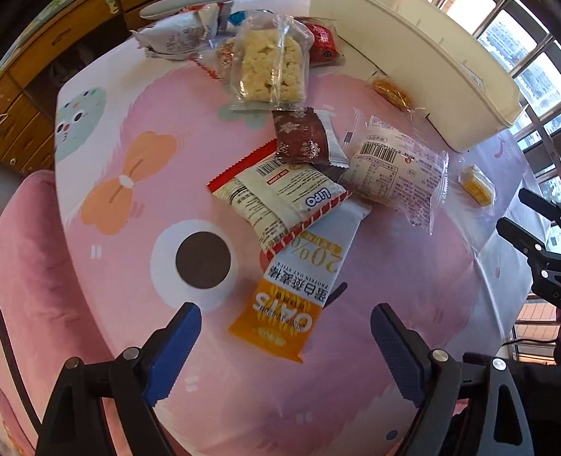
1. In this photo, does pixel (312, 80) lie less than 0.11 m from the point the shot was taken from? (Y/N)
N.
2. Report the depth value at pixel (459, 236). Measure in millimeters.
183 mm.
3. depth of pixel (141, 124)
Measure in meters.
0.181 m.
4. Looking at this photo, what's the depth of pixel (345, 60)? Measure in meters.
0.221 m.
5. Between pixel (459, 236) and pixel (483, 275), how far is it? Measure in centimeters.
5.8 cm.
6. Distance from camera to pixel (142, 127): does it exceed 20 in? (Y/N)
N.
